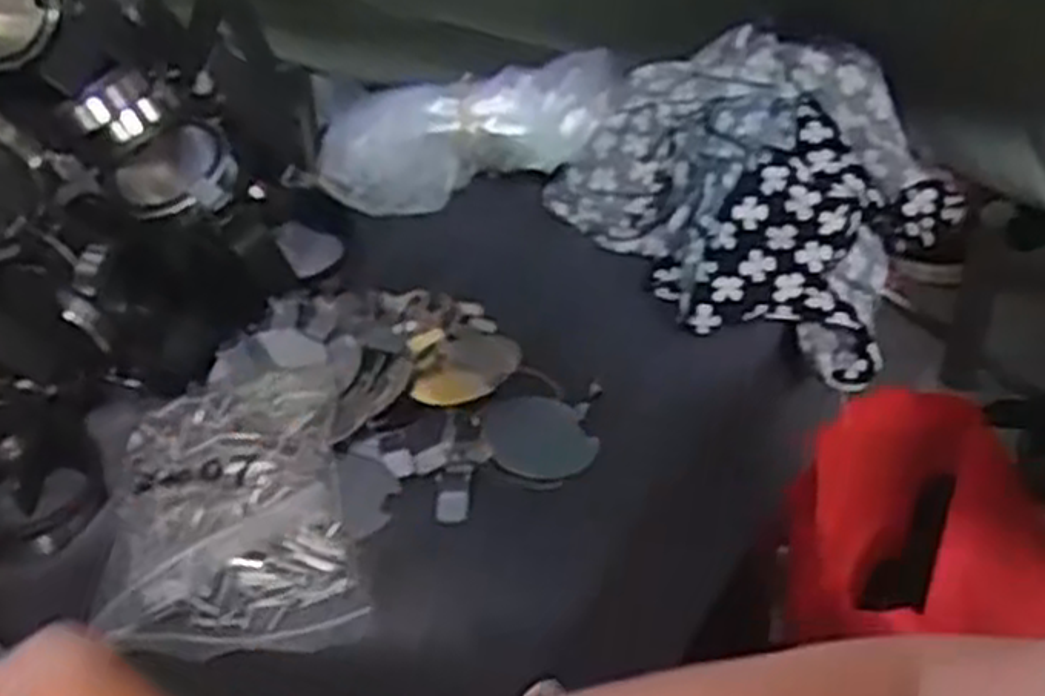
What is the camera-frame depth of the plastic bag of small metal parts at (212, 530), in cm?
50.7
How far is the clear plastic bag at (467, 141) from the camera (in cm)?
71.0
